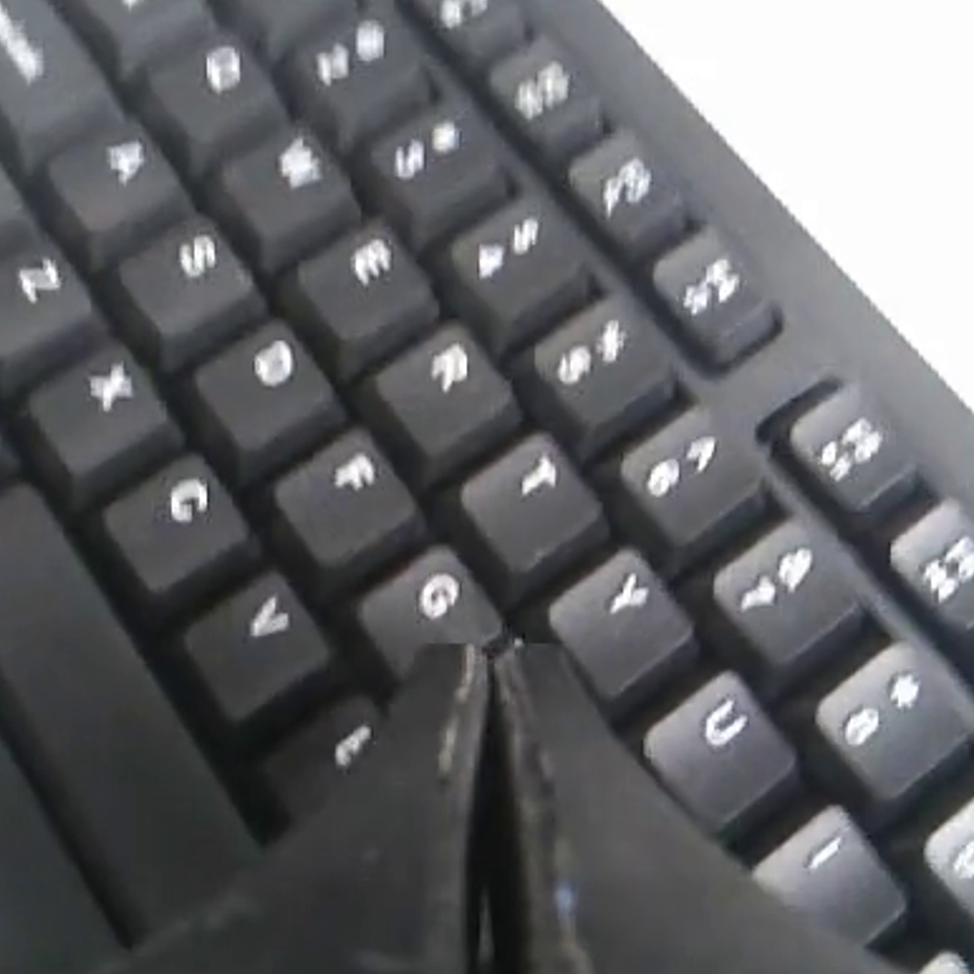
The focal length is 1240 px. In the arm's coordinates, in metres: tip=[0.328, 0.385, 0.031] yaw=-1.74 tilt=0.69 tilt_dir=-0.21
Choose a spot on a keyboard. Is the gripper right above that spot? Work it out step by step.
Keyboard: at (235, 301)
Where the gripper would land: (472, 817)
Error right in the image: about -0.033 m
Error up in the image: about 0.066 m
Image right, in the arm's axes = (cos(yaw), sin(yaw)) = (cos(-1.74), sin(-1.74)) = (-0.168, -0.986)
Image up, in the arm's axes = (-sin(yaw), cos(yaw)) = (0.986, -0.168)
Move = error right * image right + error up * image up = -0.033 * (-0.168, -0.986) + 0.066 * (0.986, -0.168) = (0.071, 0.021) m
Goal = tip + move = (0.328, 0.385) + (0.071, 0.021) = (0.399, 0.406) m
Length of the move = sqrt(0.071^2 + 0.021^2) = 0.074 m
Lined up (within 0.02 m)? 0.074 >= 0.02, so no
